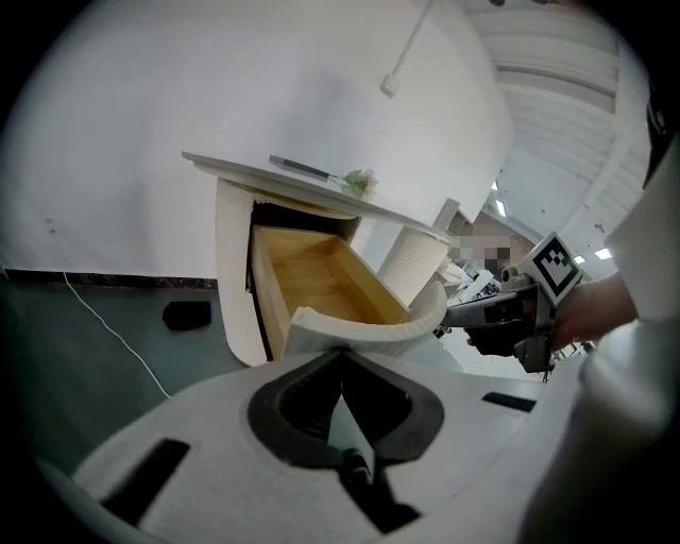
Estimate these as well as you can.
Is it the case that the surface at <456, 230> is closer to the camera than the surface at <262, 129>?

Nope.

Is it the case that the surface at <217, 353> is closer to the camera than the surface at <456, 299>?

Yep.

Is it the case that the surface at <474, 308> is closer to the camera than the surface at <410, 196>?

Yep.

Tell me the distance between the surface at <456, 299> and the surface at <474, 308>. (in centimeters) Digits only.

350.6

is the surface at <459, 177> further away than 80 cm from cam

Yep.

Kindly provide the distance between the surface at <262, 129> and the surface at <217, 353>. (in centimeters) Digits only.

100.5

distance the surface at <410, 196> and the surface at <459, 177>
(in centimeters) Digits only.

67.6

